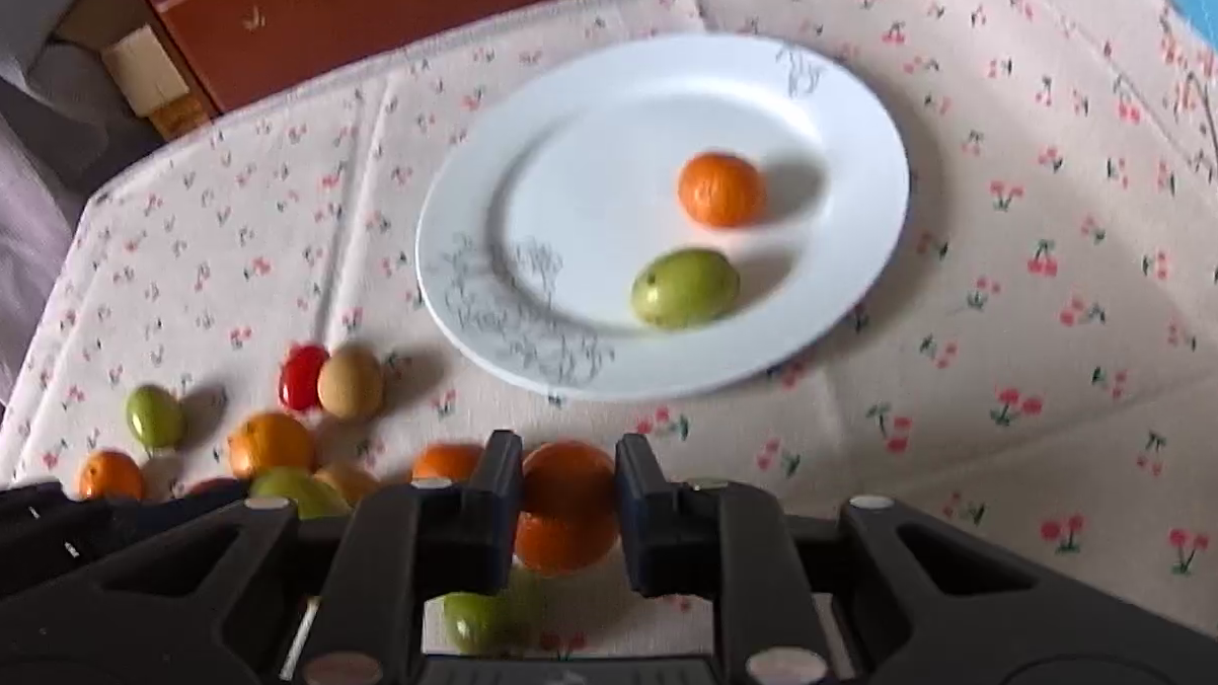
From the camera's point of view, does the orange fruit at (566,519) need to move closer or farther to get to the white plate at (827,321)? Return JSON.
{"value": "farther"}

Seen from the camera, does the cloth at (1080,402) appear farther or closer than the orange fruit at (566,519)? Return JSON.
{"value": "farther"}

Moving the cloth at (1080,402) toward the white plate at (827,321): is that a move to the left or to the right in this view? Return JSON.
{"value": "left"}

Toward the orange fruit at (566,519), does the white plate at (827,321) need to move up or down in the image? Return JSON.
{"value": "down"}

